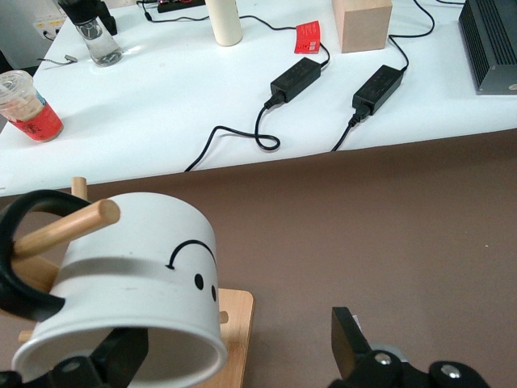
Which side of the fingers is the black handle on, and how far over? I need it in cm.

8.8 cm left

